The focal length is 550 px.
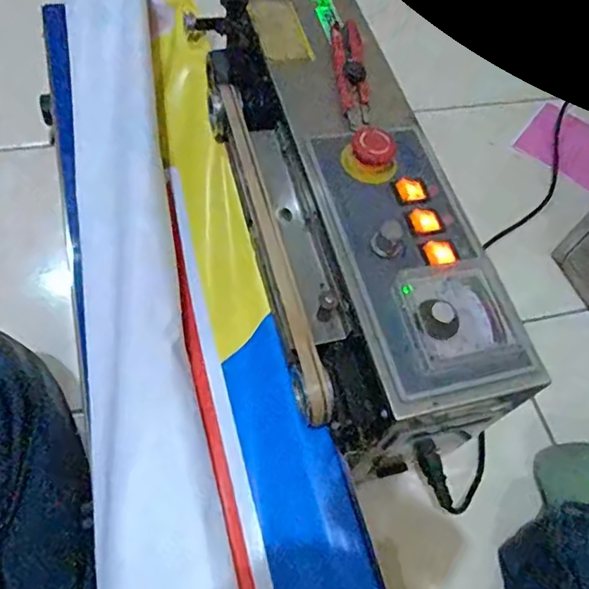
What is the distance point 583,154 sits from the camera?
0.908 m

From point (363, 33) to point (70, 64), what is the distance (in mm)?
323

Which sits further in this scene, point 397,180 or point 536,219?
point 536,219

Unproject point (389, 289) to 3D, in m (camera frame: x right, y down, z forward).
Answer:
(0.073, -0.003, 0.420)

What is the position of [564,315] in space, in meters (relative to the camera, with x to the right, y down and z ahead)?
(0.360, 0.028, 0.734)

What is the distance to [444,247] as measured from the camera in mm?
447

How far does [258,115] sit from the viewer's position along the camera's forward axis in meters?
0.537

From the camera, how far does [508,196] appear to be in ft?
2.745

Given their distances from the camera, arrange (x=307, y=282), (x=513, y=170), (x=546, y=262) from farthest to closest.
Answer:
(x=513, y=170)
(x=546, y=262)
(x=307, y=282)

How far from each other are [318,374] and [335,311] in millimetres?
53

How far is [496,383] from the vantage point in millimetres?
398

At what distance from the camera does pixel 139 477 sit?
402mm

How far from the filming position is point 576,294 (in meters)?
0.761

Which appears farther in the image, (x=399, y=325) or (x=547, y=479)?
(x=547, y=479)

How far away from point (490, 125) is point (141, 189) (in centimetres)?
65.6

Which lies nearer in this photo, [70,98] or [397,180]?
[397,180]

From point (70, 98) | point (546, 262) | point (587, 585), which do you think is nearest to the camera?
point (587, 585)

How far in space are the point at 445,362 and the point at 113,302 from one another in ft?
0.930

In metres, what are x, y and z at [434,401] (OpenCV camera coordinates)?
(0.098, 0.075, 0.386)

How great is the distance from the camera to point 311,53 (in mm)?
553

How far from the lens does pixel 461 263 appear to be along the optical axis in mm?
430

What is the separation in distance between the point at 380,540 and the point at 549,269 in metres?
0.446

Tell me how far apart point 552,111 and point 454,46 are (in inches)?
9.00
